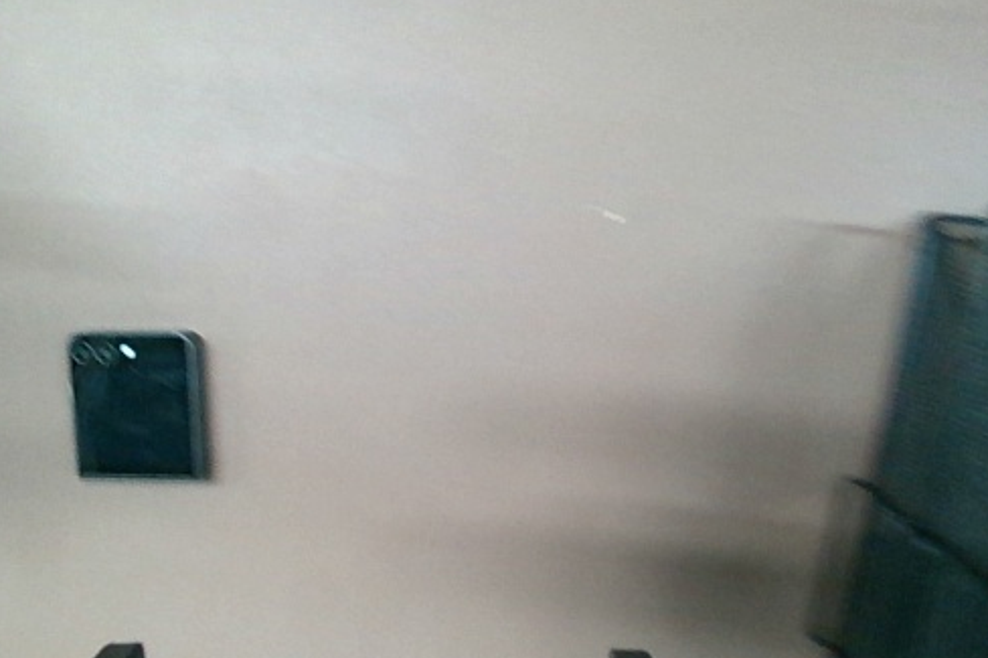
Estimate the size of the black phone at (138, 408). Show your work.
Actual span: about 8.2 cm
Edge pixels: (137, 333), (140, 477)
Span in pixels = sqrt((140 - 137)^2 + (477 - 333)^2) = 144 px
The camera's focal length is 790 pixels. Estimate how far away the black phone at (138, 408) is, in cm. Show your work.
Distance from the camera = focal length * actual span / span in pixels = 790 * 8.2 / 144 = 45.0 cm
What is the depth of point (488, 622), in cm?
43.8
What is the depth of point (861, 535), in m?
0.396
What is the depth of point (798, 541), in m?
0.409
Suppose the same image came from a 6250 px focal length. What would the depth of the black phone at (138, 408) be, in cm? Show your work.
Distance from the camera = focal length * actual span / span in pixels = 6250 * 8.2 / 144 = 355.9 cm
